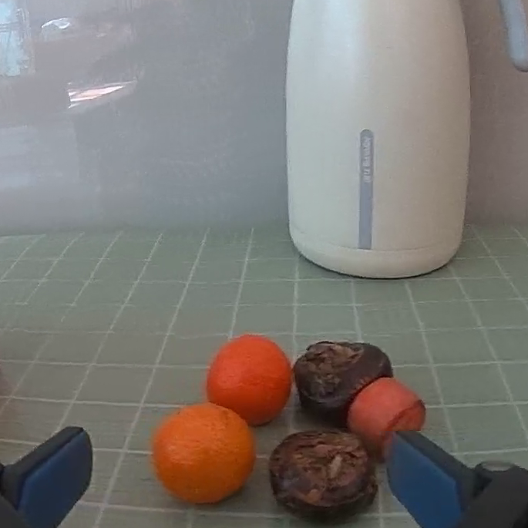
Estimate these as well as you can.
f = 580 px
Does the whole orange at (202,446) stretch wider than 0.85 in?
Yes
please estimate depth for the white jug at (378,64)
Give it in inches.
Approx. 13 in
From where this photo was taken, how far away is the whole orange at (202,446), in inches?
Approx. 8 in
